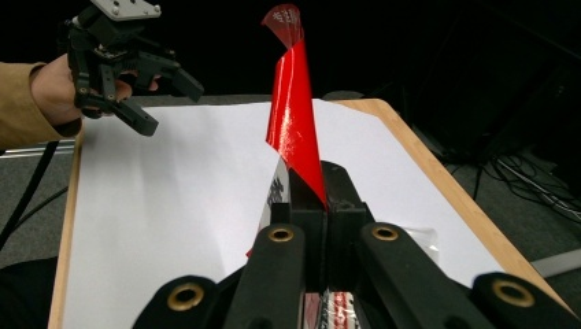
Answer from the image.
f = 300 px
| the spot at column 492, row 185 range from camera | 159 centimetres |
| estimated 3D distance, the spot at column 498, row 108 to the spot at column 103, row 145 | 156 centimetres |
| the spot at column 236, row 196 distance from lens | 40 centimetres |
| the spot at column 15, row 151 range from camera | 116 centimetres |
